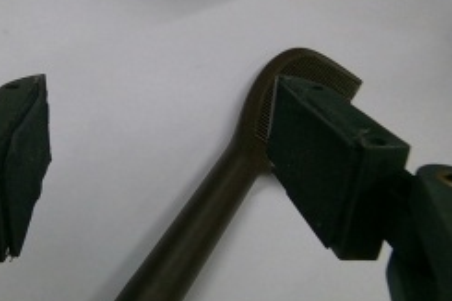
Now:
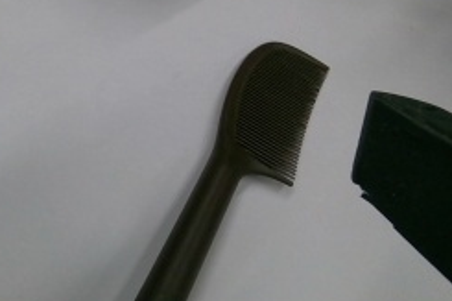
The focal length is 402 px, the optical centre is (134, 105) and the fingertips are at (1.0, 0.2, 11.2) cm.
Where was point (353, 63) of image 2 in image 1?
[387, 81]
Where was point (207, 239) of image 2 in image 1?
[215, 231]
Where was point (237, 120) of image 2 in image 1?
[258, 117]
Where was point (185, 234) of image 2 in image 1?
[191, 222]
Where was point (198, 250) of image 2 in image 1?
[204, 241]
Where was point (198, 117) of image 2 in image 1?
[217, 109]
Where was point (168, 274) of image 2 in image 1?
[169, 260]
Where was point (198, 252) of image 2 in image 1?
[203, 243]
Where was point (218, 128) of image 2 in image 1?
[238, 122]
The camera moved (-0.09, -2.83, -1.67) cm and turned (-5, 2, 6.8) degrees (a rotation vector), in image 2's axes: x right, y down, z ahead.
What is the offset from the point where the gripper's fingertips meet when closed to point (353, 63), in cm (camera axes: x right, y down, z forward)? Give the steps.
Same point in image 1: (387, 81)
Lens distortion: small
With the camera's turn undone = (387, 81) rotated by (5, -2, -6.8) degrees = (364, 18)
Shift in y = 18 − 63 = -45 px
Pixels from centre = 18 − 105 = -87 px
Depth = (focal length × move down − pixels from centre × move ahead) / shift = (402 × (-2.83) − (-87) × (-1.67)) / (-45) = (-1137.66 − 145.29) / (-45) = -1282.95 / (-45) = 28.5 cm
Right of the camera = (x − centre x) × depth / focal length = (353 − 134) × 28.5 / 402 = 15.5 cm
Down from the camera = (y − centre y) × depth / focal length = (63 − 105) × 28.5 / 402 = -3.0 cm
Offset = (right, down, depth) − fingertips = (15.5, -3.0, 28.5) − (1.0, 0.2, 11.2) = (14.5, -3.2, 17.3) cm
Between the fingers? no
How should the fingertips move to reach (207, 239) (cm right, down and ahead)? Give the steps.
Same point in image 1: (215, 231)
Lens distortion: small
With the camera's turn undone = (215, 231) rotated by (5, -2, -6.8) degrees = (211, 184)
Shift in y = 184 − 239 = -55 px
Pixels from centre = 184 − 105 = 79 px
Depth = (focal length × move down − pixels from centre × move ahead) / shift = (402 × (-2.83) − 79 × (-1.67)) / (-55) = (-1137.66 − (-131.93)) / (-55) = -1005.73 / (-55) = 18.3 cm
Right of the camera = (x − centre x) × depth / focal length = (207 − 134) × 18.3 / 402 = 3.3 cm
Down from the camera = (y − centre y) × depth / focal length = (239 − 105) × 18.3 / 402 = 6.1 cm
Offset = (right, down, depth) − fingertips = (3.3, 6.1, 18.3) − (1.0, 0.2, 11.2) = (2.3, 5.9, 7.1) cm
Between the fingers? no
